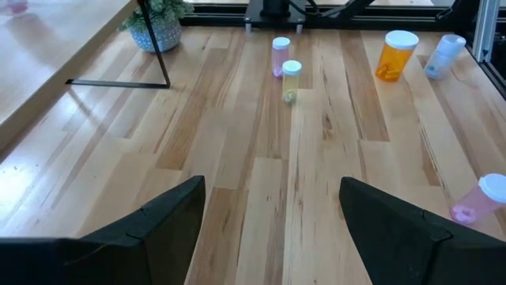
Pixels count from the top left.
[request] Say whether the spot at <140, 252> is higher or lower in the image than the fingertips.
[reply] In the image, the spot at <140, 252> appears lower than the fingertips.
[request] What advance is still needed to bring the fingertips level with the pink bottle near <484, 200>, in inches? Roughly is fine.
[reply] The fingertips would draw even with the pink bottle near <484, 200> after a forward move of 4in.
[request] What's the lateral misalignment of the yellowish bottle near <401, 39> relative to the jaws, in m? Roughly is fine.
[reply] With respect to the gripper tips, the lateral displacement of the yellowish bottle near <401, 39> is 0.21m right.
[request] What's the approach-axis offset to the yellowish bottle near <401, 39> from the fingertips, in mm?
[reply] The remaining forward travel before the fingers are even with the yellowish bottle near <401, 39> is 310mm.
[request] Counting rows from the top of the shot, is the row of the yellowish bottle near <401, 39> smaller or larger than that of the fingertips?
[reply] The row number is smaller for the yellowish bottle near <401, 39>.
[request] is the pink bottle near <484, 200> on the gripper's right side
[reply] yes
